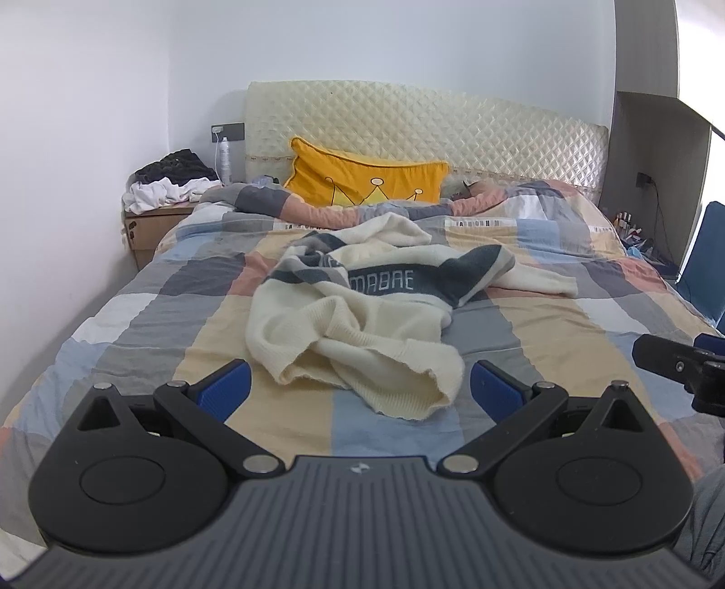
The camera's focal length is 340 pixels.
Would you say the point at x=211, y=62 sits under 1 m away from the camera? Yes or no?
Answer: no
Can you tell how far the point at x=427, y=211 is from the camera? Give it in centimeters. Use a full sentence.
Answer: Along the camera's viewing axis, the point at x=427, y=211 is 110.0 cm out.
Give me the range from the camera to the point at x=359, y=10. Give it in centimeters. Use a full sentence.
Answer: The z-distance from the camera to the point at x=359, y=10 is 117.4 cm.
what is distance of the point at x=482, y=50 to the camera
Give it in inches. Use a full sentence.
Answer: The range from the camera to the point at x=482, y=50 is 49.3 in.
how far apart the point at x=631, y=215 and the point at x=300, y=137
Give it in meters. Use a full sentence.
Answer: The distance of the point at x=631, y=215 from the point at x=300, y=137 is about 1.878 m.
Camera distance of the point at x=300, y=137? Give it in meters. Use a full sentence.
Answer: From the viewpoint of this photo, the point at x=300, y=137 is 1.261 m away.
